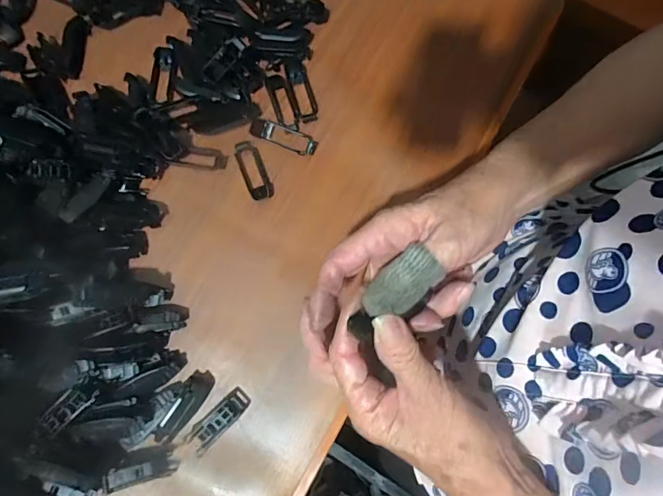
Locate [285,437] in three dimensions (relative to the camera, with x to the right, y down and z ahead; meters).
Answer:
(-0.036, 0.146, 0.330)

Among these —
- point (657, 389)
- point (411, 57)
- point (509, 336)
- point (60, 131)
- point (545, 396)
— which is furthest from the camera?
point (411, 57)

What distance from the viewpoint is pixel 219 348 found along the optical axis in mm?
342

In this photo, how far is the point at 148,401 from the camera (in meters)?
0.317

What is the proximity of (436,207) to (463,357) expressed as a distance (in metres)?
0.173

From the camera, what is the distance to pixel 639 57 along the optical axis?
0.302 meters

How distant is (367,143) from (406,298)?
18.9 cm

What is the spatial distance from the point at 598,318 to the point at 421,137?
209 millimetres

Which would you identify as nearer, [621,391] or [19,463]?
[621,391]

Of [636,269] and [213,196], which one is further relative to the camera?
[213,196]

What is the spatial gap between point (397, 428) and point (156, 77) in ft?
1.153

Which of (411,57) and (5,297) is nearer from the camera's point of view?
(5,297)

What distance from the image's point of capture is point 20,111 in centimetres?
34.6

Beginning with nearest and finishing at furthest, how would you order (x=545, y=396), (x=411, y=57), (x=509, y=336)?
(x=545, y=396) < (x=509, y=336) < (x=411, y=57)

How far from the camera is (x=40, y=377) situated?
0.291m

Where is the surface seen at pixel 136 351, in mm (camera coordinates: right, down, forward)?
(-145, 77, 320)

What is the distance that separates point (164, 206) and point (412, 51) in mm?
270

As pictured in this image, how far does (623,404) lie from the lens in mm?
230

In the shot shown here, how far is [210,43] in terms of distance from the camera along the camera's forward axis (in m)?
0.375

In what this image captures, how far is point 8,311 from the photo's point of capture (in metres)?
0.294

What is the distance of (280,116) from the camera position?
1.248 feet

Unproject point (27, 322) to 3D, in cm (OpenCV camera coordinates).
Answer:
(-21.0, 5.2, 29.7)

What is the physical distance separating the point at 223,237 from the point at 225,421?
144 millimetres
